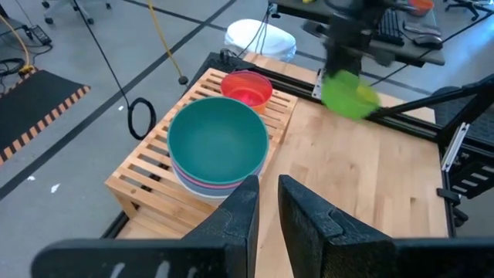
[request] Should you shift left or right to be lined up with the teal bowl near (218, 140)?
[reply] left
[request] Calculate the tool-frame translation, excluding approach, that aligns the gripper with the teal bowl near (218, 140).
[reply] left: 2.5 in / down: 3.5 in
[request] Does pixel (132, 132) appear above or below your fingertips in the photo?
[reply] above
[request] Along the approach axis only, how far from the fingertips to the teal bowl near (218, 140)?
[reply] 12.0 in
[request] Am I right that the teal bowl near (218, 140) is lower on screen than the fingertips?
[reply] no
